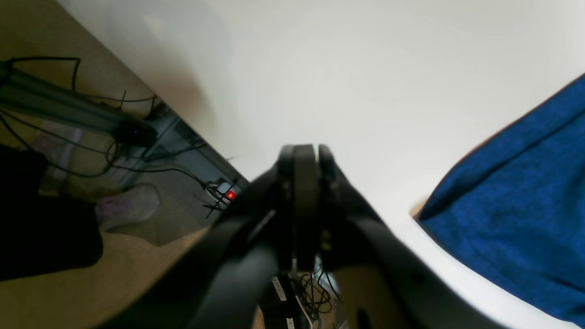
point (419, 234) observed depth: 193 mm.
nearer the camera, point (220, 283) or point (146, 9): Point (220, 283).
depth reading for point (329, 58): 207 mm.
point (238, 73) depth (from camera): 209 mm.
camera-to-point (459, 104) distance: 200 mm.
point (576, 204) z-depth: 192 mm.
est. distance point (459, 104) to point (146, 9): 225 mm.
